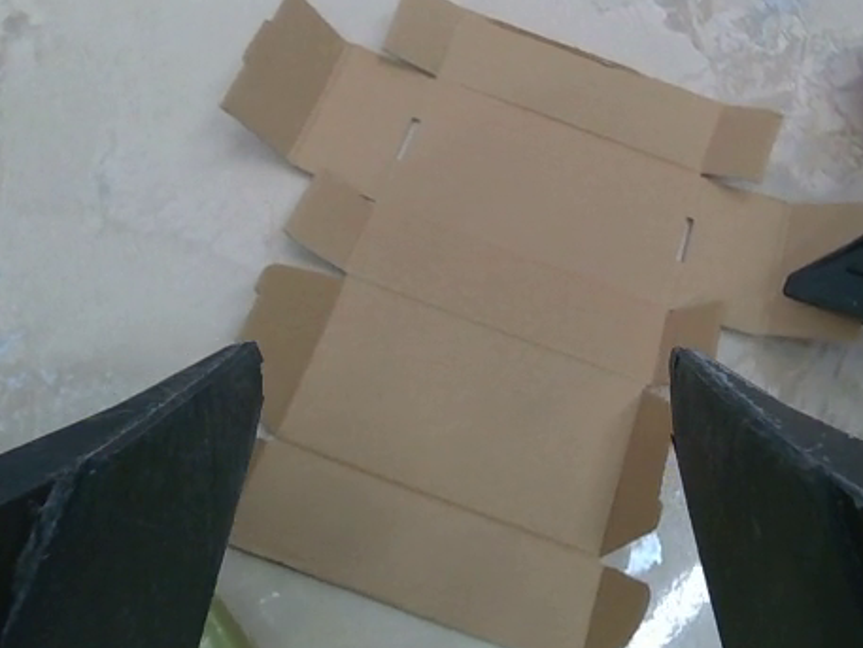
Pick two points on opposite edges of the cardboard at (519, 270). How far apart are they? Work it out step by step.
True size: about 34.1 cm
Edges: (402, 608), (594, 57)
Size in pixels = sqrt((594 - 402)^2 + (608 - 57)^2) = 583 px
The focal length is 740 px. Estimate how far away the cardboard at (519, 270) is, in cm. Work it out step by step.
Distance from the camera = focal length * true size / size in pixels = 740 * 34.1 / 583 = 43.3 cm
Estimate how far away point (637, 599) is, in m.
0.35
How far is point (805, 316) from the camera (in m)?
0.42
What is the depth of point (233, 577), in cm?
33.1
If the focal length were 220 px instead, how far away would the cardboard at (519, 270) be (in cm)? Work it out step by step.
Distance from the camera = focal length * true size / size in pixels = 220 * 34.1 / 583 = 12.9 cm
